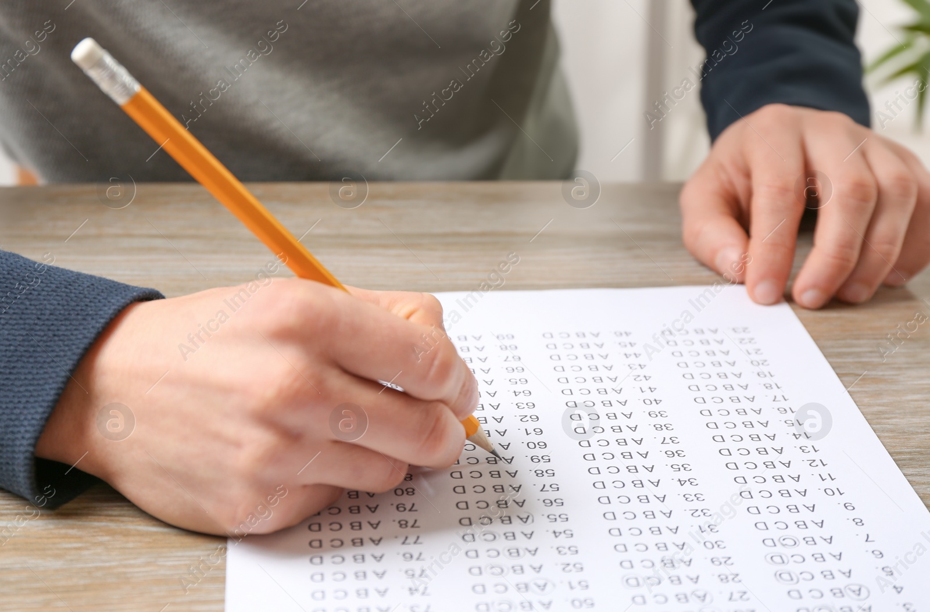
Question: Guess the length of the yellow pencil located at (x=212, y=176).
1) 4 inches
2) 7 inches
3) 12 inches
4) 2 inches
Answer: 2)

